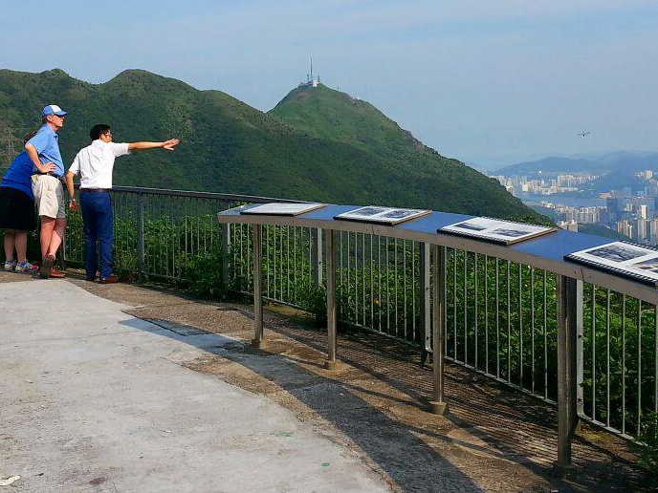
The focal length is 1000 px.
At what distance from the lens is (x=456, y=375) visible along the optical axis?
7.02m

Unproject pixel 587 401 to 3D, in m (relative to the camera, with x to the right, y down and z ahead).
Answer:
(1.51, 0.91, 5.82)

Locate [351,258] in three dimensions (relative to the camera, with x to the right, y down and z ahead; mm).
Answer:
(186, 99, 8265)

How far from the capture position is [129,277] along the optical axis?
11.5 meters

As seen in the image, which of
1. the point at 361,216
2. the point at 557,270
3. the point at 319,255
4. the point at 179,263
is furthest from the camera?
the point at 179,263

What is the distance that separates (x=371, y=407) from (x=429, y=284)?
55.1 inches

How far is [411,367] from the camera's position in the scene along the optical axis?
23.5ft

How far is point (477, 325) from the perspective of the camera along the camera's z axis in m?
6.77

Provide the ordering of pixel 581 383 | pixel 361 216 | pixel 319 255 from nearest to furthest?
1. pixel 581 383
2. pixel 361 216
3. pixel 319 255

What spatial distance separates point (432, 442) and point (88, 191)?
6607 millimetres

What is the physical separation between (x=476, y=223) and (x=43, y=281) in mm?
6783

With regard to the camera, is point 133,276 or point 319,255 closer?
point 319,255

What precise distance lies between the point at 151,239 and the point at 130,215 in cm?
43

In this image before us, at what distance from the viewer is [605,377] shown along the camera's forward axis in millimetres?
5610

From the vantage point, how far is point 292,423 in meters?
5.58

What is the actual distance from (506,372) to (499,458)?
1.73 metres

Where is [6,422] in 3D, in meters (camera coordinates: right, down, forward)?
(-1.83, 1.00, 5.68)

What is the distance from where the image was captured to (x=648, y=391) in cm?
566

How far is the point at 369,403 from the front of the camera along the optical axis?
6.06 meters

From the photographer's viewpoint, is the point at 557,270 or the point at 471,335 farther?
the point at 471,335

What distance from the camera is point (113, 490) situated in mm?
4559

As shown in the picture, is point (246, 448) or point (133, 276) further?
point (133, 276)

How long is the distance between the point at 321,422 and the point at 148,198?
20.0 ft
